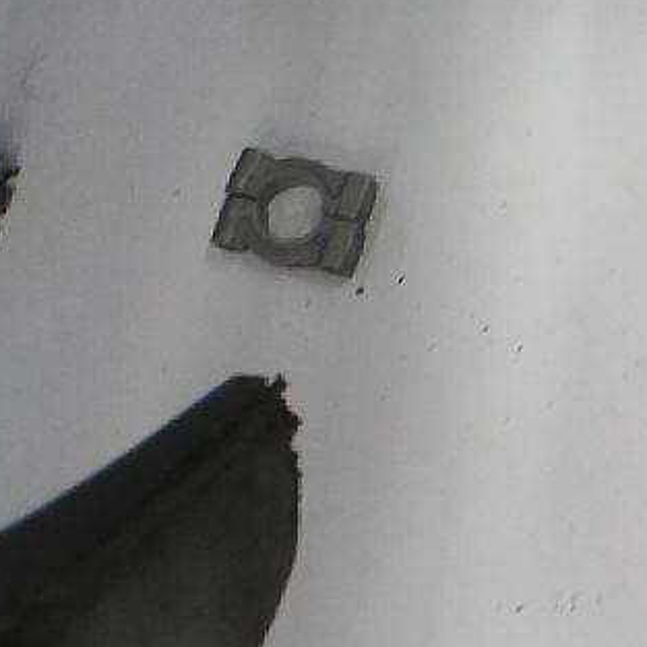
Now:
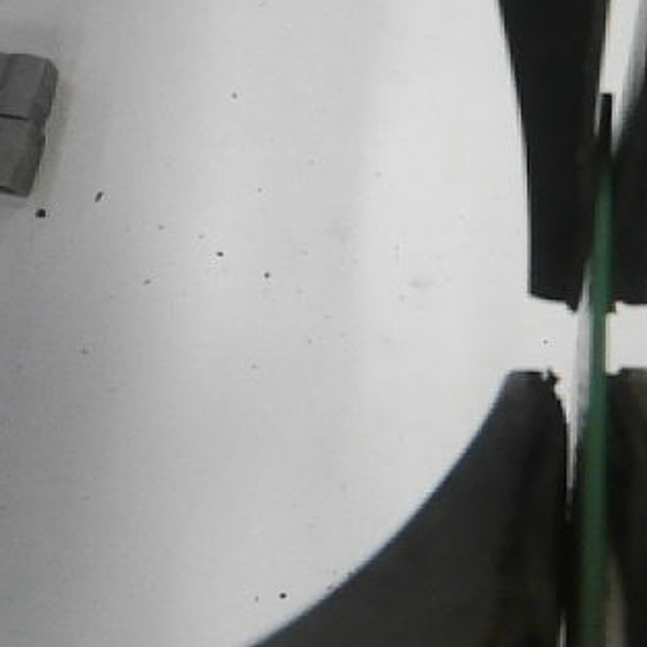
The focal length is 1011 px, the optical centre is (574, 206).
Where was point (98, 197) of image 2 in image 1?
[400, 280]
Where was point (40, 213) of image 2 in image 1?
[359, 291]
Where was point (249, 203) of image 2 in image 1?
[509, 289]
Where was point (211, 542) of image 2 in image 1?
[466, 560]
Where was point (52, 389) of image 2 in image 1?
[359, 427]
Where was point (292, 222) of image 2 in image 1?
[541, 306]
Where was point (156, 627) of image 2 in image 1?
[421, 623]
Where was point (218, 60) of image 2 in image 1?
[492, 176]
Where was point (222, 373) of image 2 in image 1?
[481, 424]
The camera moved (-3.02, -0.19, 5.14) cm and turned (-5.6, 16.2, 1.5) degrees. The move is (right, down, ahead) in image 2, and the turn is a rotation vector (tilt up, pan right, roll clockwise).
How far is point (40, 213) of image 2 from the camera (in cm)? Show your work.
In image 1: (359, 291)
Lens distortion: small
With the camera's turn undone = (359, 291) rotated by (5.6, -16.2, -1.5) degrees = (35, 205)
Shift in y = 205 - 213 = -8 px, too small to triangulate
Estimated depth: about 28.0 cm
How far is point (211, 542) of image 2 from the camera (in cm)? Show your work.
In image 1: (466, 560)
Lens distortion: small
With the camera's turn undone = (466, 560) rotated by (5.6, -16.2, -1.5) degrees = (176, 480)
Shift in y = 480 - 542 = -62 px
Pixels from centre = 480 - 206 = 274 px
Depth = (focal length * move down - pixels from centre * move ahead) / shift = (1011 * (-0.19) - 274 * 5.14) / (-62) = (-192.09 - 1408.36) / (-62) = -1600.45 / (-62) = 25.8 cm
